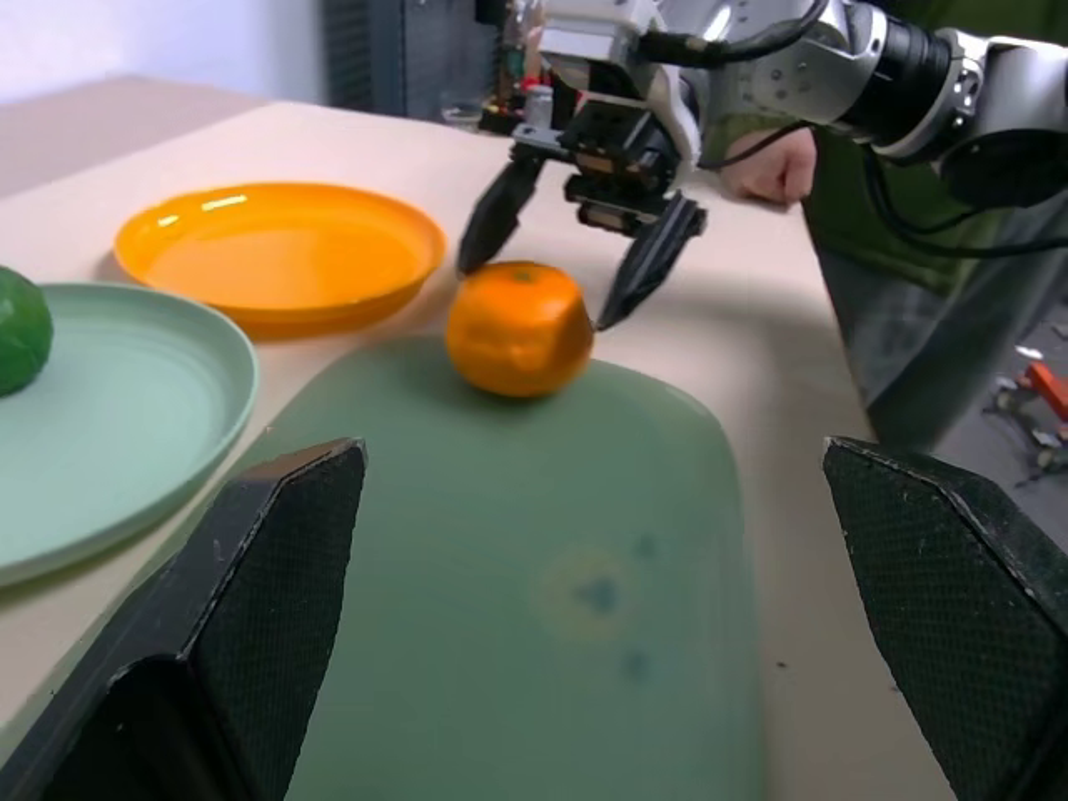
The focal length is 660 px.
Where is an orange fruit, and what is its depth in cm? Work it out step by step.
Location: (518, 332)
Endpoints: (446, 329), (591, 329)
Span in pixels = 591 − 446 = 145 px
Real span ≈ 6.8 cm
Depth = focal length × real span ÷ span in pixels = 660 × 6.8 ÷ 145 = 31.0 cm
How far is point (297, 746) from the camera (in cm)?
7.4
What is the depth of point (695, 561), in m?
0.25
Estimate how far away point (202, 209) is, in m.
0.45
